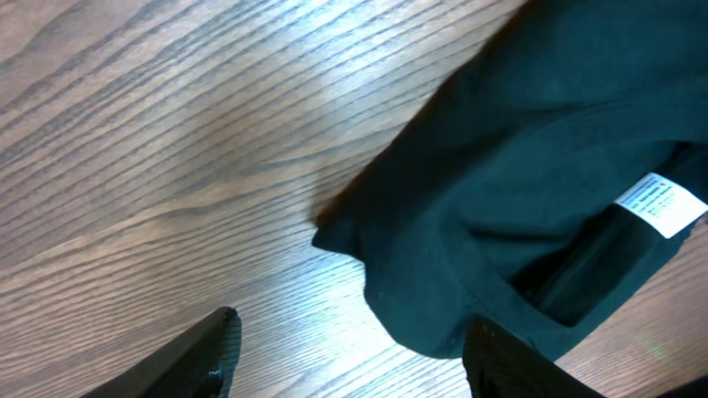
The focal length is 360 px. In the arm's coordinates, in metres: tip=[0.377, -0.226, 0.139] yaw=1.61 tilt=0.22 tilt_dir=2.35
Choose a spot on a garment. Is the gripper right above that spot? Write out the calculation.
Garment: at (488, 232)
Where the gripper would land: (317, 183)
Error right in the image ≈ 0.095 m
Error up in the image ≈ -0.020 m
Image right, in the arm's axes = (cos(yaw), sin(yaw)) = (cos(1.61), sin(1.61)) = (-0.039, 0.999)
Image up, in the arm's axes = (-sin(yaw), cos(yaw)) = (-0.999, -0.039)
Move = error right × image right + error up × image up = 0.095 × (-0.039, 0.999) + (-0.020) × (-0.999, -0.039) = (0.016, 0.096) m
New position = tip + move = (0.377, -0.226) + (0.016, 0.096) = (0.393, -0.130) m
Length of the move = √(0.016² + 0.096²) = 0.097 m
Lined up (within 0.02 m)? 0.097 ≥ 0.02, so no
